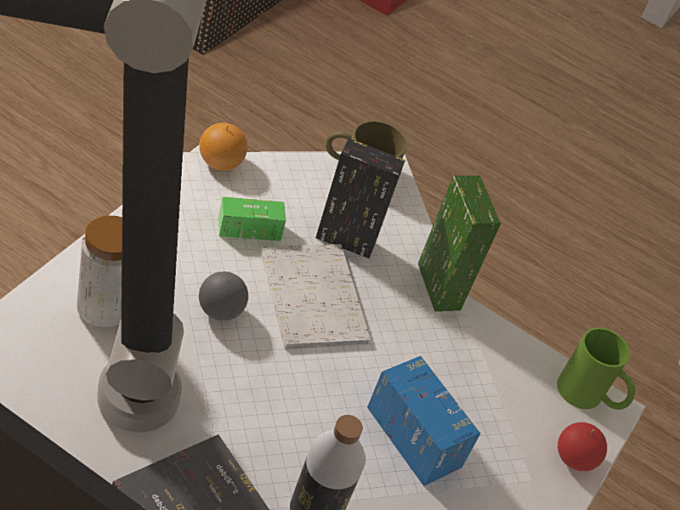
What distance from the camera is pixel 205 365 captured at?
1507mm

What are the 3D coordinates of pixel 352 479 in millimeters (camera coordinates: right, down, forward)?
(14, 250, 1286)

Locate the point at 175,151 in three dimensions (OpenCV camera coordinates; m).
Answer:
(-0.160, -0.100, 1.124)

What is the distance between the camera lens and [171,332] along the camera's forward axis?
1.344 metres

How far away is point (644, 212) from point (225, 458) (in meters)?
2.279

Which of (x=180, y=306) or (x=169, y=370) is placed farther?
(x=180, y=306)

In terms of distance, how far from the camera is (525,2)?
398.9cm

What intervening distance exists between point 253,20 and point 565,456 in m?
2.363

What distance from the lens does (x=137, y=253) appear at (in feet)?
3.985

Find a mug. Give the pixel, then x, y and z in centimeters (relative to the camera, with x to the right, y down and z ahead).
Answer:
[593,376], at (34.0, 16.2, 154.9)

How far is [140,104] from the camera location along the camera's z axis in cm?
106.9

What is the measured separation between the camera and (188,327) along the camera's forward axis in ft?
5.064

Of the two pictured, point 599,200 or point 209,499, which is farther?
point 599,200

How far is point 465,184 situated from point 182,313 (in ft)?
1.386

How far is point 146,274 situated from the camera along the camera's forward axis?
4.054 feet

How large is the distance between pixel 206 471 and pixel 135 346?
0.168m

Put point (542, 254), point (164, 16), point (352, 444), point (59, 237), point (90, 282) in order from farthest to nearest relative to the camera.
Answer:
point (542, 254) > point (59, 237) > point (90, 282) > point (352, 444) > point (164, 16)

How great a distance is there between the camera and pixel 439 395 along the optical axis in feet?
4.774
